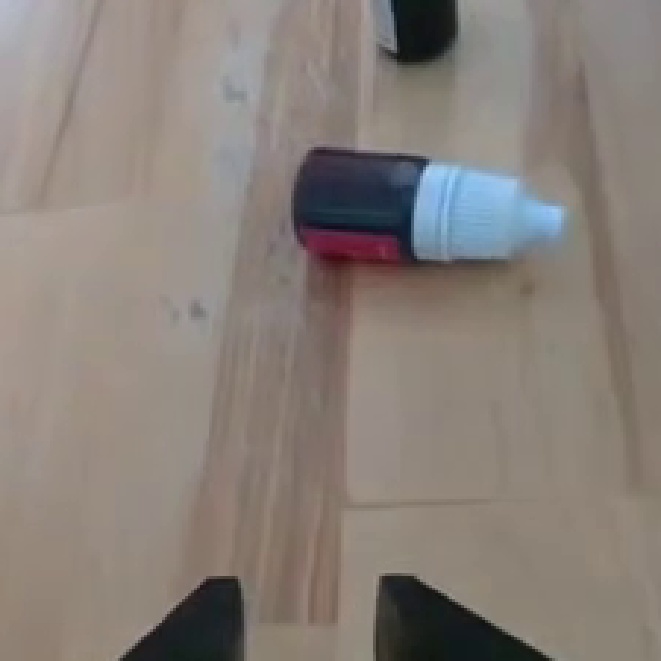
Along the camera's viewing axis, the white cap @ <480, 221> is 17 cm out.
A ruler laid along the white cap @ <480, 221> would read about 3 cm.
